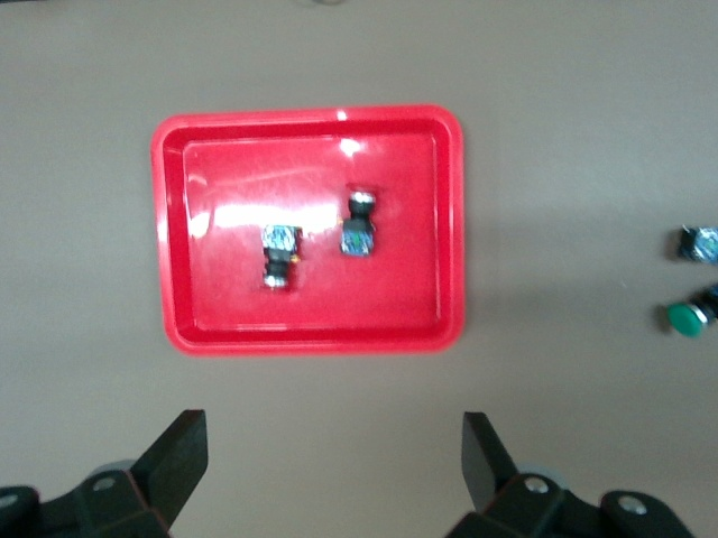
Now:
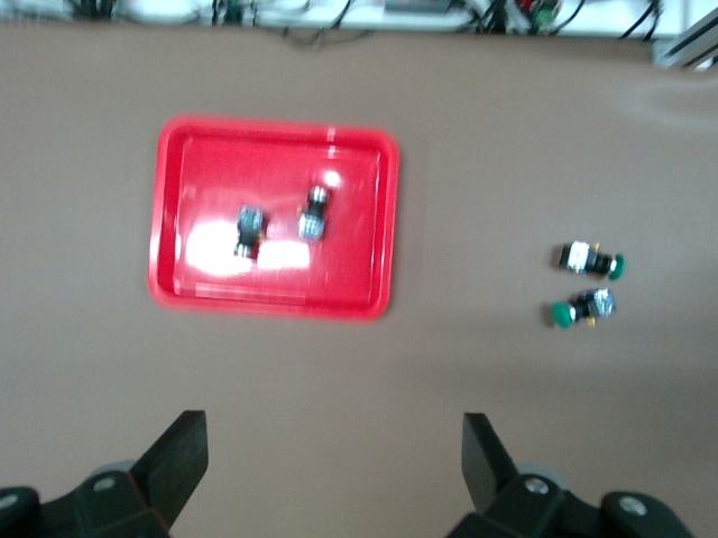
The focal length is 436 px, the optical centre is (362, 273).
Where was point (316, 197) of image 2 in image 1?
[359, 202]
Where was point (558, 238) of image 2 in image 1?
[673, 219]
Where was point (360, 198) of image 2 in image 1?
[415, 197]
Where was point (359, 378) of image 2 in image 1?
[433, 416]
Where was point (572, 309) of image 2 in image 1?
[698, 311]
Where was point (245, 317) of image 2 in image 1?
[287, 357]
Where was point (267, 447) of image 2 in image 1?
[331, 503]
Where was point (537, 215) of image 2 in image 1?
[646, 194]
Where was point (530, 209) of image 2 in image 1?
[635, 186]
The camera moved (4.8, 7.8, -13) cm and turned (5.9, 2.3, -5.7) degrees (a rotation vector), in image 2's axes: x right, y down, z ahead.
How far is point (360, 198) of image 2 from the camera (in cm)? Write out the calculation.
Same point in image 1: (415, 197)
Lens distortion: small
With the camera's turn undone = (415, 197) rotated by (-5.9, -2.3, 5.7) degrees = (402, 247)
Disparity in y = 247 − 198 = 49 px
Pixels from centre = 247 − 273 = -26 px
Depth = (focal length × move down − pixels from centre × move ahead) / disparity = (436 × 7.8 − (-26) × (-13)) / 49 = (3400.8 − 338) / 49 = 3062.8 / 49 = 62.5 cm
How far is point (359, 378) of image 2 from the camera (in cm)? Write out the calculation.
Same point in image 1: (433, 416)
Lens distortion: small
With the camera's turn undone = (433, 416) rotated by (-5.9, -2.3, 5.7) degrees = (400, 473)
Disparity in y = 473 − 378 = 95 px
Pixels from centre = 473 − 273 = 200 px
Depth = (focal length × move down − pixels from centre × move ahead) / disparity = (436 × 7.8 − 200 × (-13)) / 95 = (3400.8 − (-2600)) / 95 = 6000.8 / 95 = 63.2 cm
